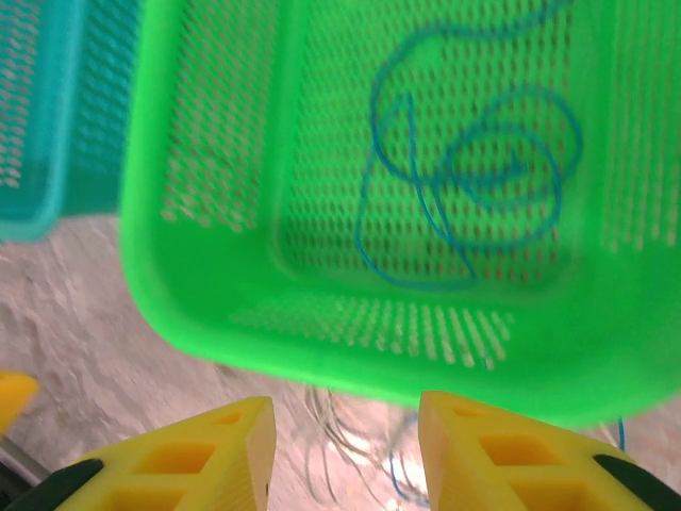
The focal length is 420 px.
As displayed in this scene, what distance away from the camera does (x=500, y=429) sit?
0.235 ft

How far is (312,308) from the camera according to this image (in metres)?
0.223

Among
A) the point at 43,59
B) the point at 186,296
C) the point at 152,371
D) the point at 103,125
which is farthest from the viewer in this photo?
the point at 43,59

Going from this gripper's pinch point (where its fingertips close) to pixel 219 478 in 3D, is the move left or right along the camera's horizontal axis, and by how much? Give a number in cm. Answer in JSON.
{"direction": "left", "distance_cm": 1.9}

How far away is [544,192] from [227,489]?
213 millimetres

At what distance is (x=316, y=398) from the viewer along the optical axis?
0.275 metres

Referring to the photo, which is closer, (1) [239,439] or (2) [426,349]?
(1) [239,439]

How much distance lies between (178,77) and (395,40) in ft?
0.444

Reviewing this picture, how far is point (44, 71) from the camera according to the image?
1.410ft

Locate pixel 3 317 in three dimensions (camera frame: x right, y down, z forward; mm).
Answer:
(-362, 66, 440)

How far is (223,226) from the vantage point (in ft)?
0.870

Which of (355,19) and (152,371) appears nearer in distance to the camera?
(355,19)

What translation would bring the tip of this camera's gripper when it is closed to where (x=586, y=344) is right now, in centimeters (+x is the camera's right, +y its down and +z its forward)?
(8.5, -0.4, 5.2)

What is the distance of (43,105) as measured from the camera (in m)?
0.429

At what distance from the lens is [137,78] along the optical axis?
223mm

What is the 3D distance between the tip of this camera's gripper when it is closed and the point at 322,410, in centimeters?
19.1

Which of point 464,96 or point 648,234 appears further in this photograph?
point 464,96

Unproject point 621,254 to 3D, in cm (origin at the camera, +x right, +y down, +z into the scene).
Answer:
(11.2, 0.0, 16.5)

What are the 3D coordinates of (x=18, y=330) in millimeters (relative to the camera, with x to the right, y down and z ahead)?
(-336, 77, 427)

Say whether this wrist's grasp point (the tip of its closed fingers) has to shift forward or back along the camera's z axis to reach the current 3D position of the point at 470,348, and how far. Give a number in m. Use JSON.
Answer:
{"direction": "forward", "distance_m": 0.073}

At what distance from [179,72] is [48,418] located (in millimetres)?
360

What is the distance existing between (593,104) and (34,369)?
51.6cm

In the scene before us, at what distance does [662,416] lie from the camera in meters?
0.196

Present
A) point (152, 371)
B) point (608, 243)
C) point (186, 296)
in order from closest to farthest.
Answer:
1. point (608, 243)
2. point (186, 296)
3. point (152, 371)

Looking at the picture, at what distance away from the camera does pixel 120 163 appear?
0.289 metres

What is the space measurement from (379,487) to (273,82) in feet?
0.898

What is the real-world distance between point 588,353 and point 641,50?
0.412 feet
